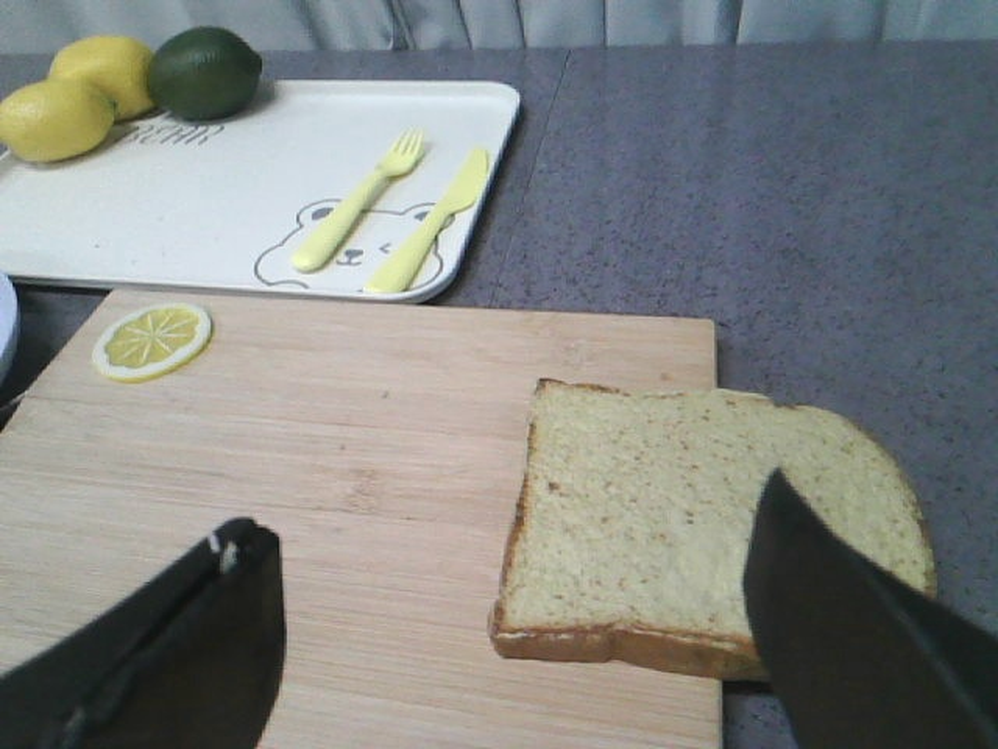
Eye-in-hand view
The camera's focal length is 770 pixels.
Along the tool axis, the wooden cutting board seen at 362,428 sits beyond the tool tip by 21.1 centimeters.
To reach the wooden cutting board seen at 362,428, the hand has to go left.
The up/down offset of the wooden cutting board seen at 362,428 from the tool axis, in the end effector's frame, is 7.9 centimeters down.
